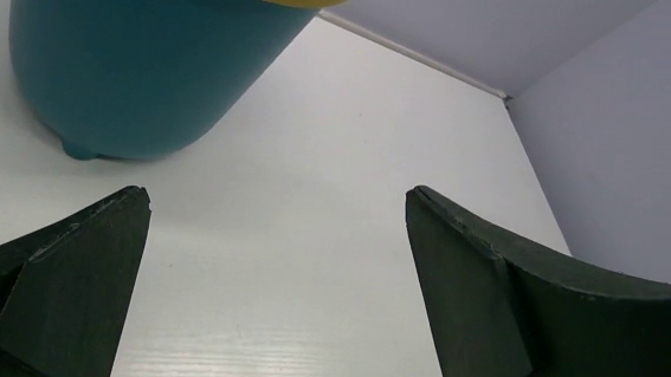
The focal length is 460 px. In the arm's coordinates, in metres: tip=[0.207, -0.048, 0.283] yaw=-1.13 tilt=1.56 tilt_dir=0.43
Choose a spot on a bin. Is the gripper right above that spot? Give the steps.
Bin: pixel (140, 41)
Going straight down, the gripper lands at: (88, 367)
Gap right in the picture ≈ -0.045 m (measured in the arm's xy plane; from this camera angle, the point appears right of the landing spot)
Gap up in the picture ≈ 0.151 m
Picture right, in the arm's axes = (cos(yaw), sin(yaw)) = (cos(-1.13), sin(-1.13)) = (0.427, -0.904)
Picture up, in the arm's axes = (-sin(yaw), cos(yaw)) = (0.904, 0.427)
Move = gap right × picture right + gap up × picture up = -0.045 × (0.427, -0.904) + 0.151 × (0.904, 0.427) = (0.117, 0.105) m
New position = tip + move = (0.207, -0.048) + (0.117, 0.105) = (0.324, 0.057) m
Distance to move = √(0.117² + 0.105²) = 0.157 m
Lined up (within 0.02 m)? 0.157 ≥ 0.02, so no
